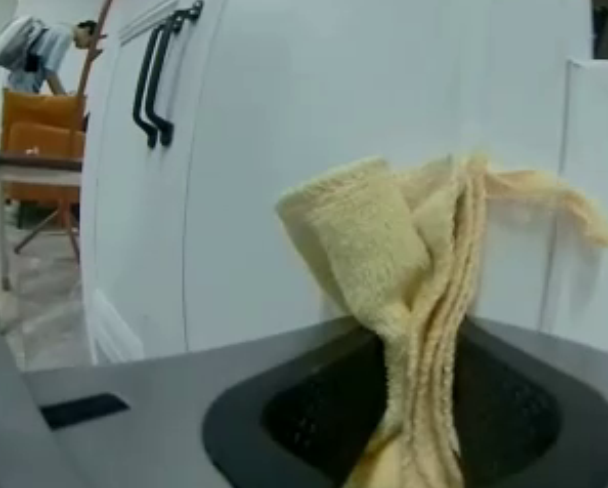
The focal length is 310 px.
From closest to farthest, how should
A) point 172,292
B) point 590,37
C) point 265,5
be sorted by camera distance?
point 590,37 → point 265,5 → point 172,292

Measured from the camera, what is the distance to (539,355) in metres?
0.065

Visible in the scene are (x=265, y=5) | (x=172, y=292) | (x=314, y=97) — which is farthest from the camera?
(x=172, y=292)

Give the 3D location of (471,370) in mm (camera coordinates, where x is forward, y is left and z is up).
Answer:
(82, -45, -40)

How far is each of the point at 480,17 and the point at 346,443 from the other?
0.514ft

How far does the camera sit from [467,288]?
88 mm

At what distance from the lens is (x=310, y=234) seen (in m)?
0.100

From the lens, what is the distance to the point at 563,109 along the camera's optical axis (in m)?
0.069

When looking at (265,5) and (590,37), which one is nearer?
(590,37)

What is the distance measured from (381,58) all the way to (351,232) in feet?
0.273

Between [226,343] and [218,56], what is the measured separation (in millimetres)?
196

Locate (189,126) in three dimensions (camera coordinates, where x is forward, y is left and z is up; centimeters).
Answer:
(23.4, 9.1, 8.4)

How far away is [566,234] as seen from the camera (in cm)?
7.9

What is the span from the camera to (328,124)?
0.141 meters

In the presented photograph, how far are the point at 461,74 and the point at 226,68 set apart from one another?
0.165 meters

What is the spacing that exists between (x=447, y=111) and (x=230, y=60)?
0.162m

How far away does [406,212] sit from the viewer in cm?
9.0

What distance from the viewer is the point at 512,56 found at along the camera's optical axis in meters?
0.078

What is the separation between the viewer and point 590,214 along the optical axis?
0.069m

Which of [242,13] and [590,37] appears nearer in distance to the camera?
[590,37]

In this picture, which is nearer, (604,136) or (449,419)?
(604,136)

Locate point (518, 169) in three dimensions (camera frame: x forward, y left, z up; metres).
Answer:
(0.084, -0.071, 0.023)

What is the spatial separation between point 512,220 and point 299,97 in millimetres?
120
